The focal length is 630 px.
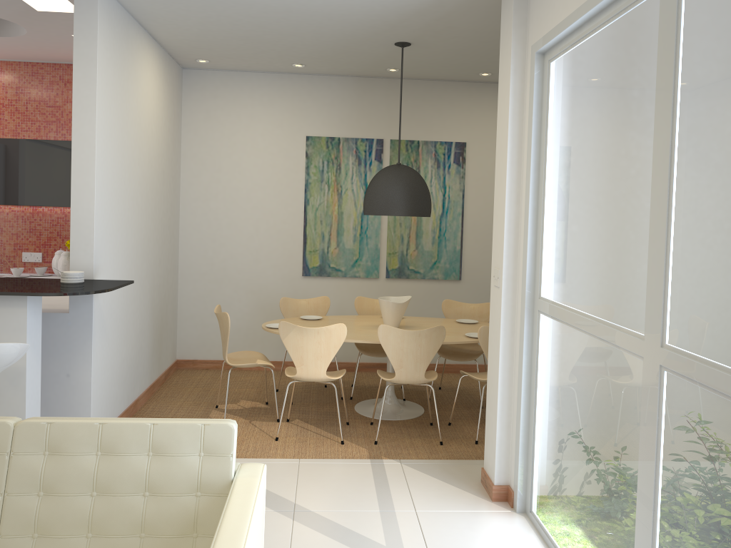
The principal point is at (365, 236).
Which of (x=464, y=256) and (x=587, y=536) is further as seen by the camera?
(x=464, y=256)

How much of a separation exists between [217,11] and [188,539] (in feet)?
12.4

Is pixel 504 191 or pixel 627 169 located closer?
pixel 627 169

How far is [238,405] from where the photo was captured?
5.55 m

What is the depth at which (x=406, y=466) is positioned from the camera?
431cm

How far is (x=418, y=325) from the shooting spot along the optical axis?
226 inches

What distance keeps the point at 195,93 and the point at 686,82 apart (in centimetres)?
545

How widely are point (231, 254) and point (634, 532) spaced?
5069 mm

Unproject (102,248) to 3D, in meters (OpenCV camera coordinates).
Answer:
(-1.83, 0.08, 4.40)

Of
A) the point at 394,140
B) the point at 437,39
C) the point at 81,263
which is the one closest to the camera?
the point at 81,263

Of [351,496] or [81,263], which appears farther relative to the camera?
[81,263]

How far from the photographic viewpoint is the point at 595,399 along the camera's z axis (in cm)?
281

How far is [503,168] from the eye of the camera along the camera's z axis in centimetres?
382

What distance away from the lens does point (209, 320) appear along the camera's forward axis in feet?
22.2

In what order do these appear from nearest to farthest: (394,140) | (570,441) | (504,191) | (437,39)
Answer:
(570,441)
(504,191)
(437,39)
(394,140)

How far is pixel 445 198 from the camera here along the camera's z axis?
6867 millimetres

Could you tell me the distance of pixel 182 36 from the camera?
5467 millimetres

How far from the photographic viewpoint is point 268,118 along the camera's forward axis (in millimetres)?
6737

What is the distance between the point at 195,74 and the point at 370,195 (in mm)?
2646

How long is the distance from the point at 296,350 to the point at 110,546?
2.56 meters

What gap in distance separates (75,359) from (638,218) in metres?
3.62

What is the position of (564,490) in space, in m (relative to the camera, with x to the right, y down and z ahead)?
(0.99, 1.26, 3.14)

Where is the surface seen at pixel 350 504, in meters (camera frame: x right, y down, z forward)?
(-0.09, 1.57, 3.71)
